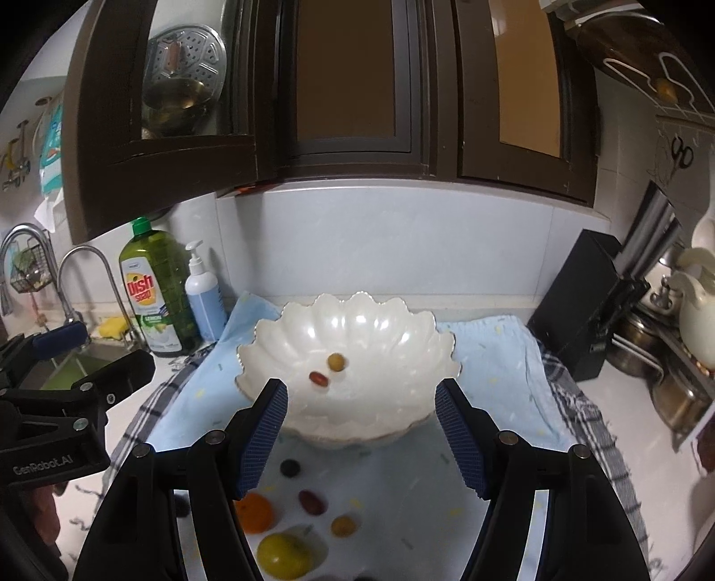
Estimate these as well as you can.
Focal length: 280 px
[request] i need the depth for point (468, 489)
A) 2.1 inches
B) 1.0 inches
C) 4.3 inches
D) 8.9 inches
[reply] D
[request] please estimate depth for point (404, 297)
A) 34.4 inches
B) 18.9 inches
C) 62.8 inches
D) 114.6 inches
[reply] B
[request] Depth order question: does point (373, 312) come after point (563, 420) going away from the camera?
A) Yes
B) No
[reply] A
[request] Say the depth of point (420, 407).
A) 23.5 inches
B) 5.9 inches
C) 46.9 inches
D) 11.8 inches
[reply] D
